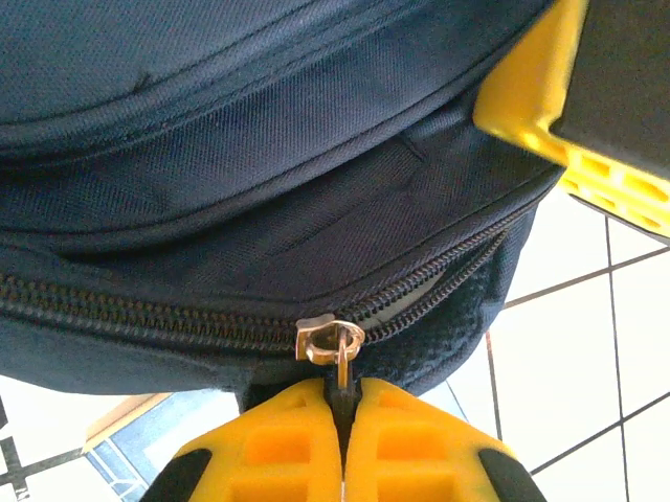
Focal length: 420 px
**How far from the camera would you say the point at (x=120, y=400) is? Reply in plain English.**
Roughly 144 millimeters from the viewpoint.

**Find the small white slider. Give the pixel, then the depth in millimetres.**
I don't see any small white slider in this image.

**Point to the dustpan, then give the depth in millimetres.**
I can't find the dustpan in this picture.

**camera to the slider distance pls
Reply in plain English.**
The camera is 91 millimeters from the slider.

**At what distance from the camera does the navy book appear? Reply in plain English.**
There isn't a navy book in this view.

